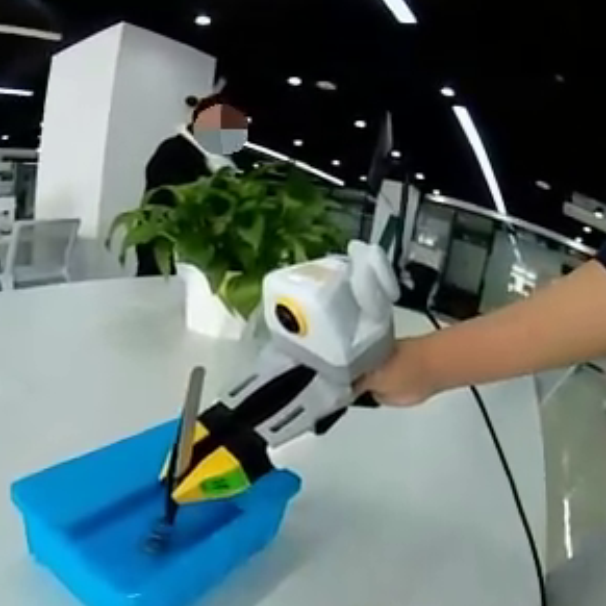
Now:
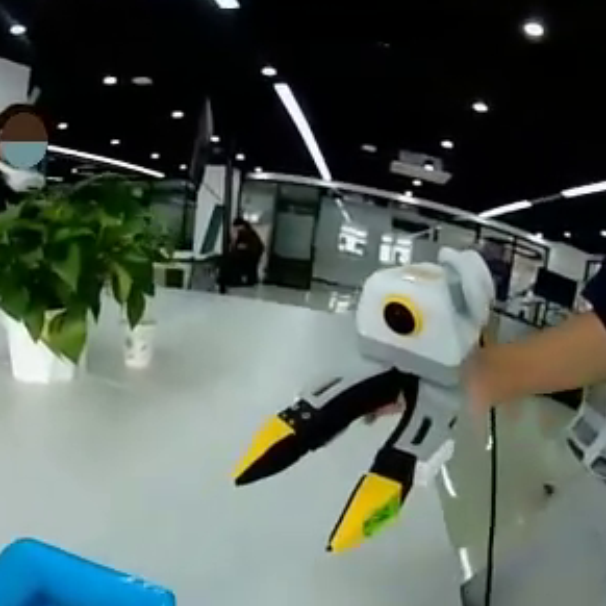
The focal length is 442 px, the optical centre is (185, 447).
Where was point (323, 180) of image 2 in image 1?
[498, 212]
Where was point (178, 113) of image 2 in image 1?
[360, 123]
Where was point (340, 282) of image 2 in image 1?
hidden
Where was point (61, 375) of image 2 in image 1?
[230, 334]
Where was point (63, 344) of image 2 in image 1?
[238, 301]
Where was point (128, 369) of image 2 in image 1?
hidden
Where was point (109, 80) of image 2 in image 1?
[294, 80]
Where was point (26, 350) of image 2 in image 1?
[202, 304]
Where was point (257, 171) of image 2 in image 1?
[434, 194]
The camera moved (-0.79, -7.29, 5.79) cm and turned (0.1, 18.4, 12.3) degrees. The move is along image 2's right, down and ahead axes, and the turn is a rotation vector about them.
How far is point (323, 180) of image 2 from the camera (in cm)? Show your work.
Match in image 1: (498, 212)
Lens distortion: too large to triangulate
Depth ≈ 485.0 cm
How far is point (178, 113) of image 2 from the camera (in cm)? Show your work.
Match in image 1: (360, 123)
Lens distortion: too large to triangulate
Depth ≈ 388.5 cm
